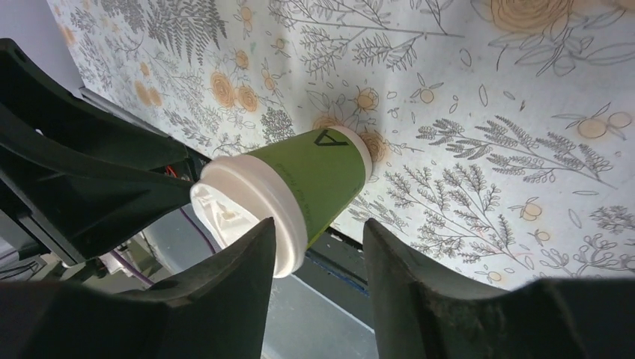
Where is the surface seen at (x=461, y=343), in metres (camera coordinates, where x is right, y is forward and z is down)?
(0.024, 0.054, 0.027)

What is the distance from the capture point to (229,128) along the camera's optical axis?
0.382 metres

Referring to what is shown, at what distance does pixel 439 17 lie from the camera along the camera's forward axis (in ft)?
0.607

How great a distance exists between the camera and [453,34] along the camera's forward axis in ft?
0.607

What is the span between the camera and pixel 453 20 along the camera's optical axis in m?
0.182

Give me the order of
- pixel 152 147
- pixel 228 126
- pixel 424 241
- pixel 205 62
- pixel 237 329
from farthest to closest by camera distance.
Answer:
1. pixel 228 126
2. pixel 205 62
3. pixel 424 241
4. pixel 152 147
5. pixel 237 329

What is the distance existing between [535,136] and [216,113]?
322mm

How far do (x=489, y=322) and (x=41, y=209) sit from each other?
0.675 feet

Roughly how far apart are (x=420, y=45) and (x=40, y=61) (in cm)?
74.3

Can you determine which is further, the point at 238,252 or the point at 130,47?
the point at 130,47

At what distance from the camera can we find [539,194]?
19.8 centimetres

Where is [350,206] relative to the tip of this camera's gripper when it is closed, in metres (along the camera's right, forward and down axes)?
(0.030, 0.164, 0.004)

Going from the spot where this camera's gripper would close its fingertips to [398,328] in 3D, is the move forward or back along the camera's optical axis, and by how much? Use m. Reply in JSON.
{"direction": "back", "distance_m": 0.064}

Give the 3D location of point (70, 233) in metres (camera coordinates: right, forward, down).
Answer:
(-0.142, 0.182, 0.029)

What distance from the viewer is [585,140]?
170 mm

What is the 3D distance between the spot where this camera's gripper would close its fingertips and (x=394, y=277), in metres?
0.064

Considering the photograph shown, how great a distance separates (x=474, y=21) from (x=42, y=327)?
8.22 inches

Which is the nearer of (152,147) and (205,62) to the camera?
(152,147)

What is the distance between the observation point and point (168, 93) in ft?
1.434

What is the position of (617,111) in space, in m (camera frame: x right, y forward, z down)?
(0.145, 0.156, -0.035)

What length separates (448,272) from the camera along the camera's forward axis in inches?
3.26

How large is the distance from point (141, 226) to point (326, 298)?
28.3 centimetres

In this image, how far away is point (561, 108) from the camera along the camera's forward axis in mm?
170

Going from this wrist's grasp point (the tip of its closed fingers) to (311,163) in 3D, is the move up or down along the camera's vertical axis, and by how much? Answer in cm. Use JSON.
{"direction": "up", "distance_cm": 3.2}

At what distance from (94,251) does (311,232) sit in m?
0.136

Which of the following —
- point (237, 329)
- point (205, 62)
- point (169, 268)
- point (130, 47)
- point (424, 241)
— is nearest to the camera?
point (237, 329)

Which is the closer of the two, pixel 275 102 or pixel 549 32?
pixel 549 32
